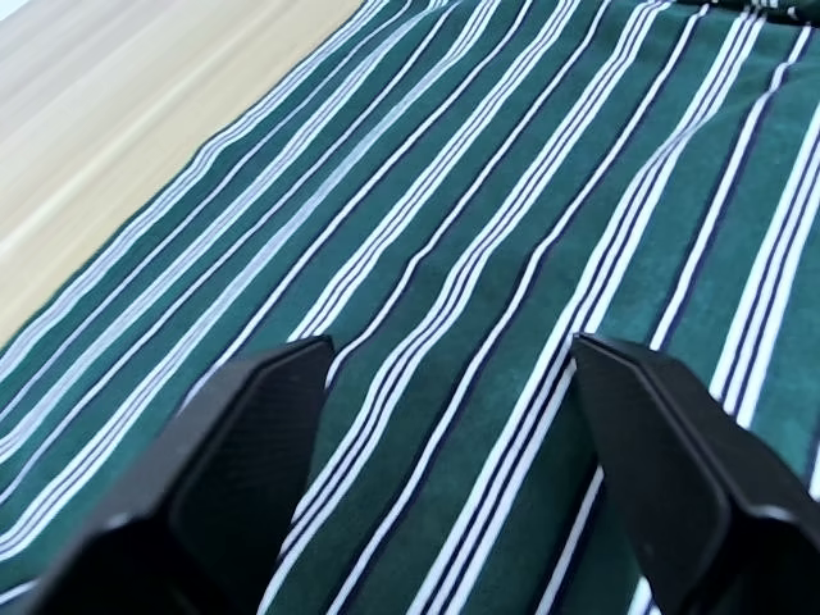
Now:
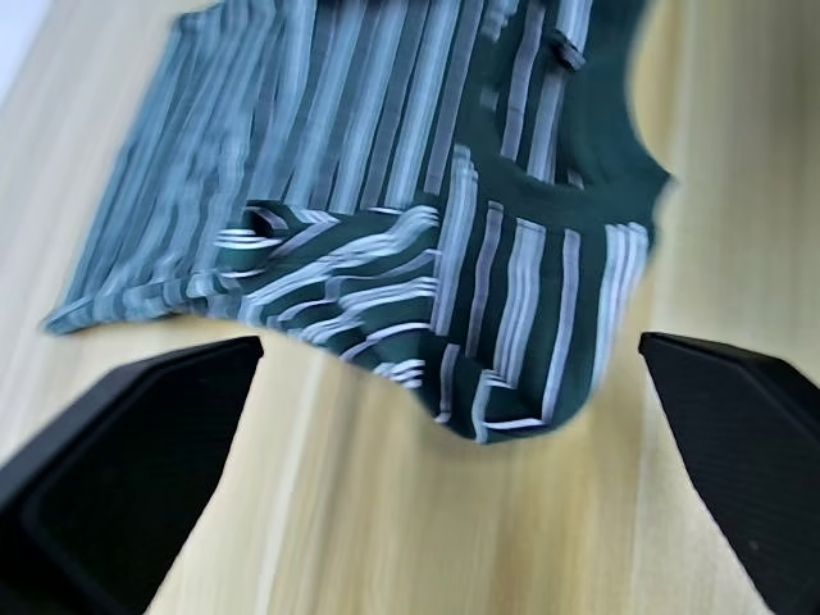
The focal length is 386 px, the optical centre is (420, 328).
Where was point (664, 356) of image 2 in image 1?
on the gripper
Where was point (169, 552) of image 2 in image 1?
on the gripper
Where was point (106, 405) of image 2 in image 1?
on the gripper
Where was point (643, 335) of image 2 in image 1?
on the gripper
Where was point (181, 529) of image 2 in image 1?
on the gripper
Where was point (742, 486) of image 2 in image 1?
on the gripper
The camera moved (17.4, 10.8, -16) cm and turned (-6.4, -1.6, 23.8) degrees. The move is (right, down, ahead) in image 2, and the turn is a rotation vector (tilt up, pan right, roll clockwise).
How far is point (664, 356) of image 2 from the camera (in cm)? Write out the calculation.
Match in image 1: it moves with the camera, so can't triangulate
Depth by eye ≈ 8.9 cm
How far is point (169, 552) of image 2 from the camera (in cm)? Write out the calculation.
Match in image 1: it moves with the camera, so can't triangulate
Depth by eye ≈ 6.3 cm
